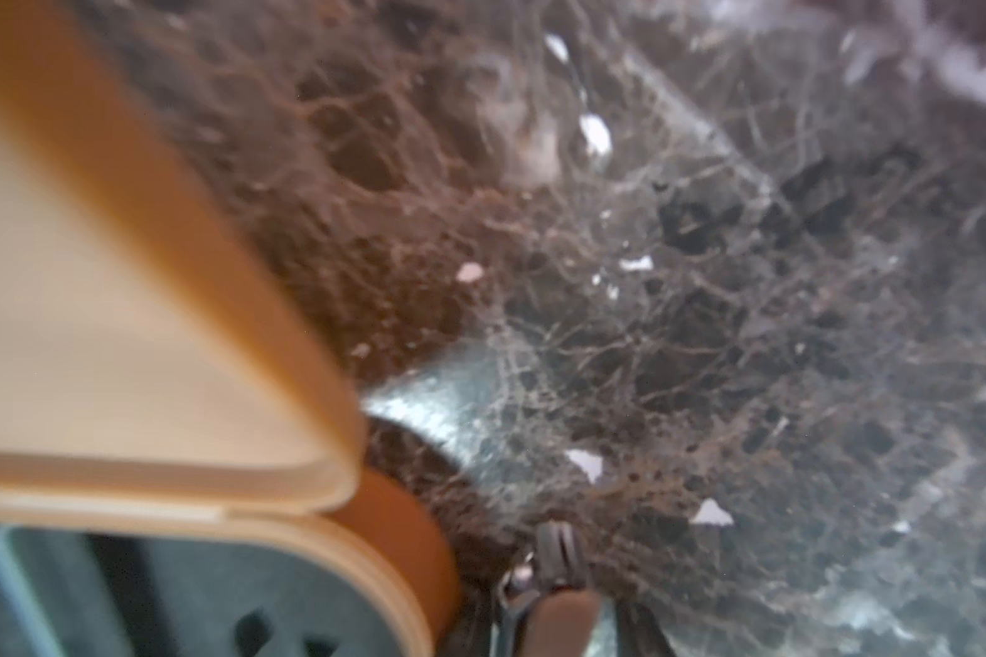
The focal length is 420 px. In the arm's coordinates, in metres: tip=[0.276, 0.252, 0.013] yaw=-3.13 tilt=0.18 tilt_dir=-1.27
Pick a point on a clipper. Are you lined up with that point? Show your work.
Clipper: pixel (543, 652)
Spot straight below the gripper: (552, 627)
Offset right in the image ≈ -0.002 m
Offset up in the image ≈ 0.007 m, ignoring height (the point only appears below the landing spot because of the viewpoint)
Image right, in the arm's axes = (cos(yaw), sin(yaw)) = (cos(-3.13), sin(-3.13)) = (-1.000, -0.012)
Image up, in the arm's axes = (-sin(yaw), cos(yaw)) = (0.012, -1.000)
Move = offset right × image right + offset up × image up = -0.002 × (-1.000, -0.012) + 0.007 × (0.012, -1.000) = (0.002, -0.007) m
Target = tip + move = (0.276, 0.252) + (0.002, -0.007) = (0.278, 0.245) m
Distance to move = √(0.002² + (-0.007)²) = 0.007 m
Lined up (within 0.02 m)? 0.007 < 0.02, so yes
